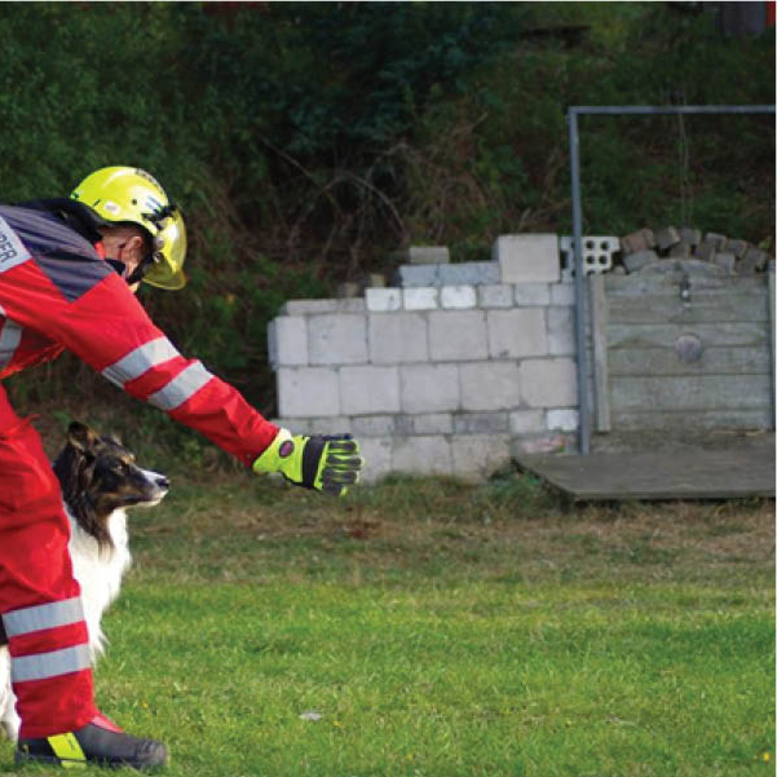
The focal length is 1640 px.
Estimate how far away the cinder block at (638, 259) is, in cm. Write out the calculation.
Edges: (622, 265), (657, 254)
Real size ≈ 34.2 cm
Size in the image = √((657 − 622)² + (265 − 254)²) = 37 px
Depth = focal length × real size ÷ size in the image = 1640 × 34.2 ÷ 37 = 1515.9 cm
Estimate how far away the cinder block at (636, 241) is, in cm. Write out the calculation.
Edges: (620, 244), (655, 237)
Real size ≈ 33.0 cm
Size in the image = √((655 − 620)² + (244 − 237)²) = 36 px
Depth = focal length × real size ÷ size in the image = 1640 × 33.0 ÷ 36 = 1503.3 cm
